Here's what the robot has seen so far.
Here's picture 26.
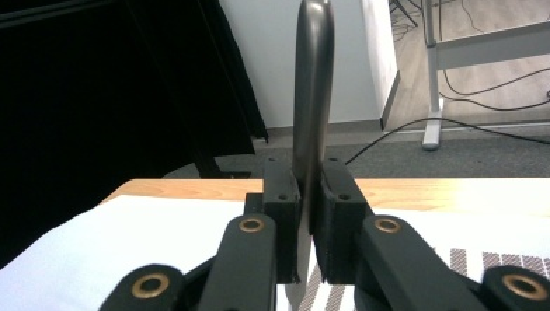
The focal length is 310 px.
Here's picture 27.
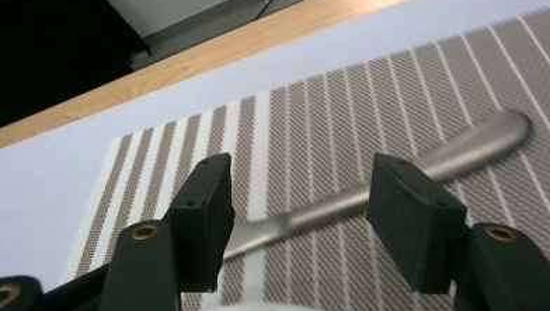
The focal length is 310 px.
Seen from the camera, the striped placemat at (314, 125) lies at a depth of 17.8 centimeters.
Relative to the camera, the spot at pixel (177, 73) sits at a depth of 31.7 centimeters.
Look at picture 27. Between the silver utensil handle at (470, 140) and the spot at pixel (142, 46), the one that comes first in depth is the silver utensil handle at (470, 140).
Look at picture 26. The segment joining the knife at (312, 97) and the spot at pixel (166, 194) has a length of 53.1 centimeters.
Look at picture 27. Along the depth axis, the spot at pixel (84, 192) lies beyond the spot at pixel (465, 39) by 7.5 centimeters.
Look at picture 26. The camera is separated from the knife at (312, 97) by 7.9 centimeters.
